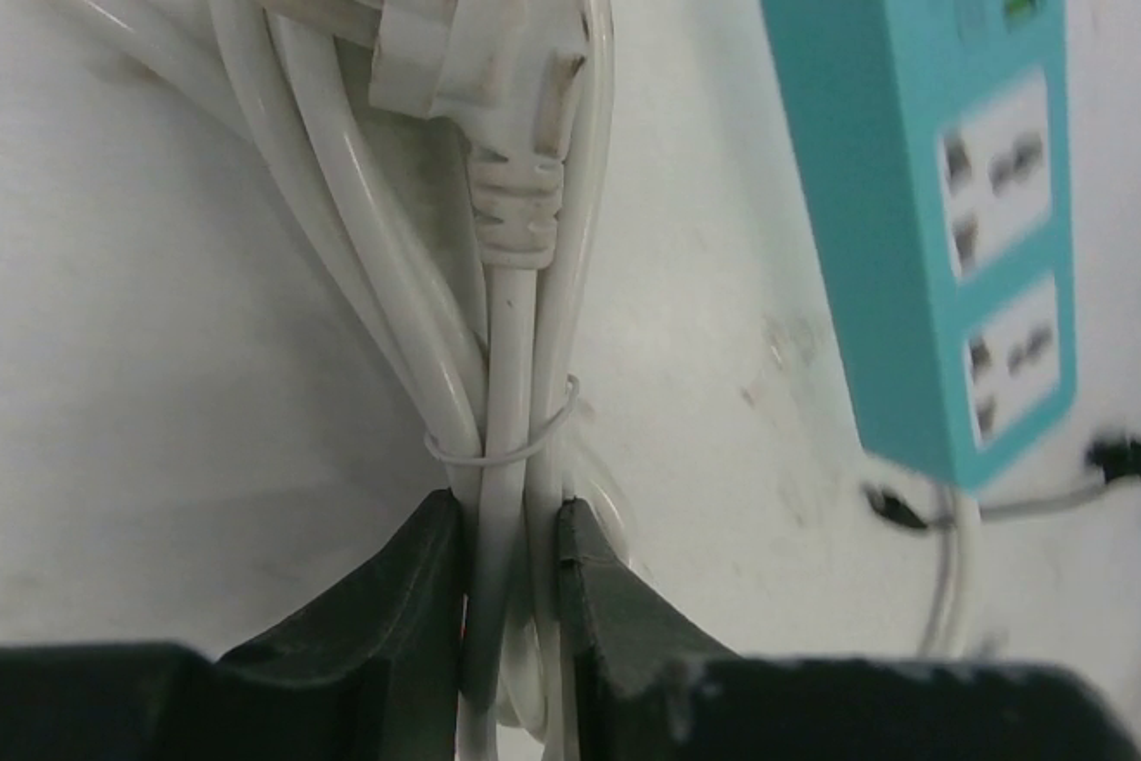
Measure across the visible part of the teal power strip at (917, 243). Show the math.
Real size ≈ 6.0 cm
Opposite edges: (817, 247), (1070, 238)
Size in the image = sqrt((1070 - 817)^2 + (247 - 238)^2) = 253 px
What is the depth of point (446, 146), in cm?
13.6
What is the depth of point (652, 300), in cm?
16.8
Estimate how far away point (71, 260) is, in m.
0.116
